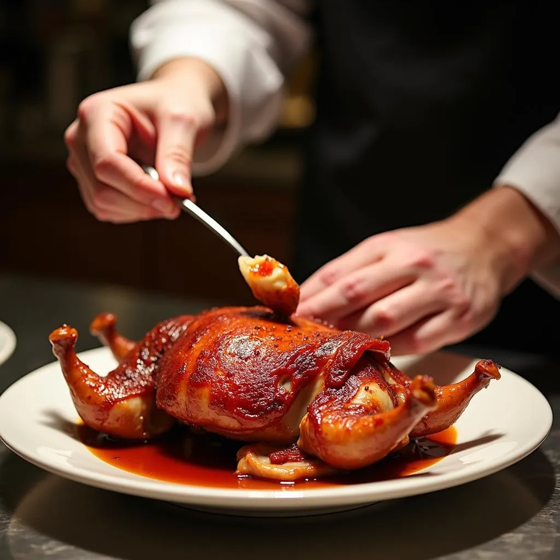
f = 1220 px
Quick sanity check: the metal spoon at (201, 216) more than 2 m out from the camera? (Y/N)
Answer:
N
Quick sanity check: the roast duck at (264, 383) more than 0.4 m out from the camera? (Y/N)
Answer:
Y
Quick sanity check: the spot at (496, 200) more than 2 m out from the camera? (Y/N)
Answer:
N
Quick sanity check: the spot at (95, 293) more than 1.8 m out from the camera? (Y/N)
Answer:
N
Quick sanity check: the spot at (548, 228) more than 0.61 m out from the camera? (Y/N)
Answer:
Y
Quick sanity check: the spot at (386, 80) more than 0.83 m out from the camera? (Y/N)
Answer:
Y
